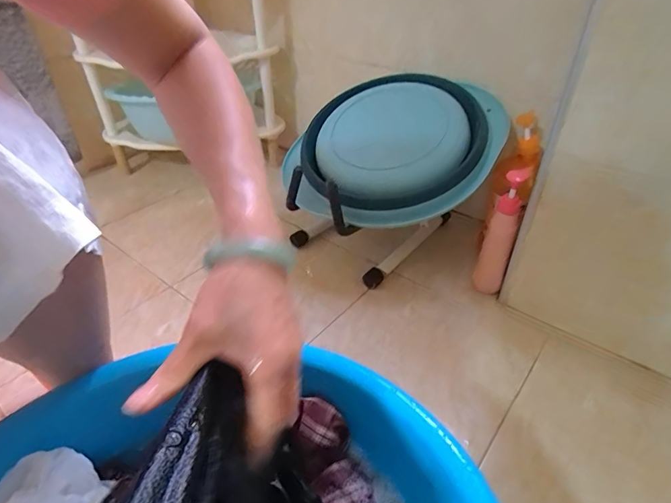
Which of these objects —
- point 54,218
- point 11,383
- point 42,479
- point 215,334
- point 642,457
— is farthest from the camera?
point 11,383

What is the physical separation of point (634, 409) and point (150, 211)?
0.971m

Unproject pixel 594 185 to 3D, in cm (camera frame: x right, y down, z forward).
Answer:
(35.3, -9.0, 56.5)

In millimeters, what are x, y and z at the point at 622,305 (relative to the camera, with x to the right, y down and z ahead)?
(456, 85, 656)

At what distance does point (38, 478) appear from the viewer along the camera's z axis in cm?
36.6

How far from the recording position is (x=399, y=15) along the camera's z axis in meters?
0.836

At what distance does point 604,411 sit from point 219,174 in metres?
0.602

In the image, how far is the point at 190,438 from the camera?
0.715 ft

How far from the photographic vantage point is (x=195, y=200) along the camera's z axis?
1.019 metres

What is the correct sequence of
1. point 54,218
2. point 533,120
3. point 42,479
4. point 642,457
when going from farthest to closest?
point 533,120 → point 642,457 → point 42,479 → point 54,218

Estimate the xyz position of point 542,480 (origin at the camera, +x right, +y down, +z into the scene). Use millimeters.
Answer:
(251, 277, 500)

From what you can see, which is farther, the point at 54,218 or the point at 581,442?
the point at 581,442

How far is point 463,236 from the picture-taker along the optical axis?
0.905 m

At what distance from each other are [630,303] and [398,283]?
37.2 cm

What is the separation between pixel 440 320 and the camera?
0.688 m

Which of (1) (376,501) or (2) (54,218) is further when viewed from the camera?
(1) (376,501)

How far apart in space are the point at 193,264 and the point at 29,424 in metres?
0.494

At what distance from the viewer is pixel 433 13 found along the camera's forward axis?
0.779 metres

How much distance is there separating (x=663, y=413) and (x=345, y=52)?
0.908 m

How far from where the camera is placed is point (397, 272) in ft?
2.667

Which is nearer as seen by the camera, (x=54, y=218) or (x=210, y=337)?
(x=54, y=218)

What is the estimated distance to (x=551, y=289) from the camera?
731mm

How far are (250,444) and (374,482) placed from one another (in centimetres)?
21.6
